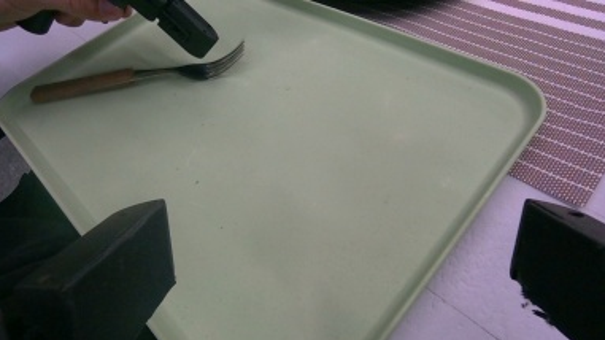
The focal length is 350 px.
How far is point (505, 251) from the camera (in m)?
0.18
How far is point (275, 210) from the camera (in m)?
0.22
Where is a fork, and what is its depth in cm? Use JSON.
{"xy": [111, 80], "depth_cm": 30.5}
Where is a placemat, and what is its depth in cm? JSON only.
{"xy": [570, 43], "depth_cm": 25.9}
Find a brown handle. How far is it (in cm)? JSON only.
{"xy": [61, 91], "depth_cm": 30.8}
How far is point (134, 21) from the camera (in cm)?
35.9
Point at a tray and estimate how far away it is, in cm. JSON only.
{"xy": [324, 161], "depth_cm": 23.1}
